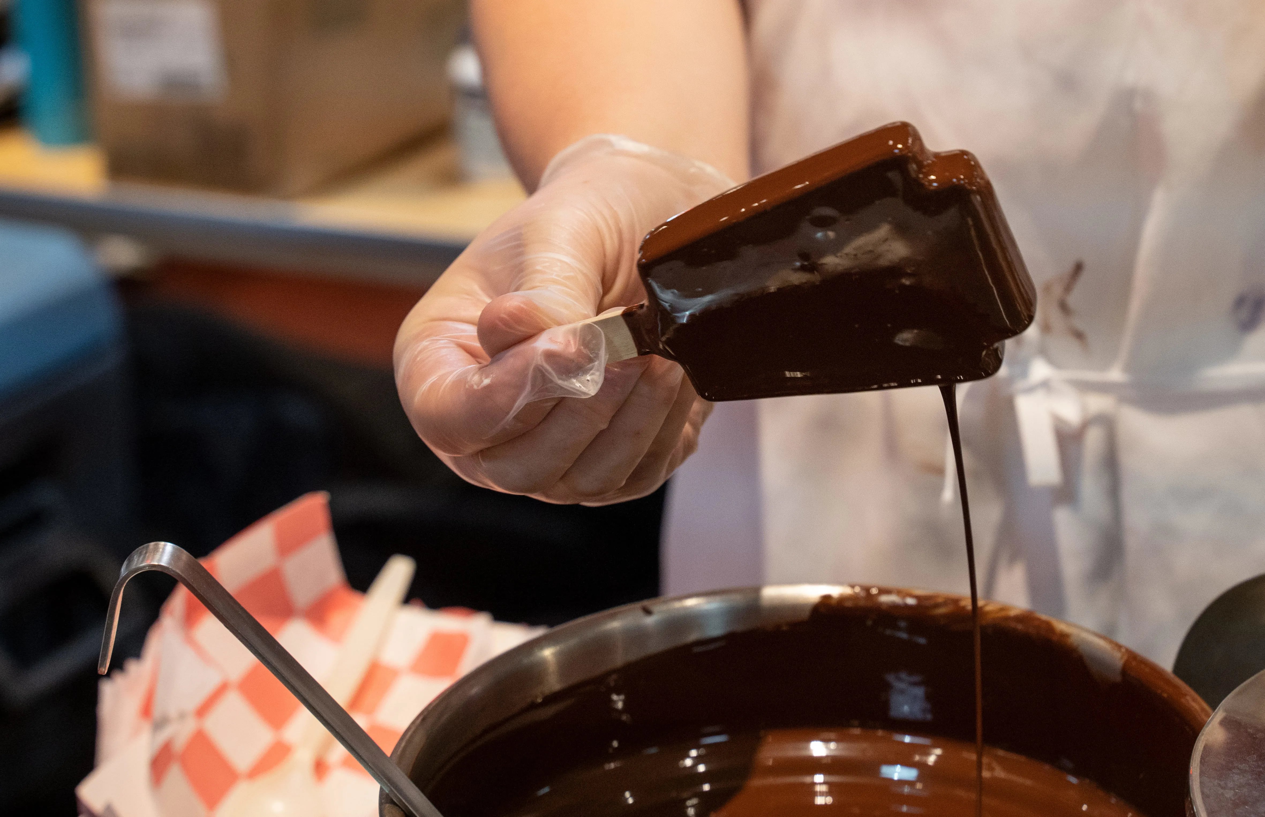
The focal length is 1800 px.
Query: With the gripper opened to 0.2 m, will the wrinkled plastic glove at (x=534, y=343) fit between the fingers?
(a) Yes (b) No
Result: a
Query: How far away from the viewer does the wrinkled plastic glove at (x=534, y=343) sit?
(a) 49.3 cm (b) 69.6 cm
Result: a
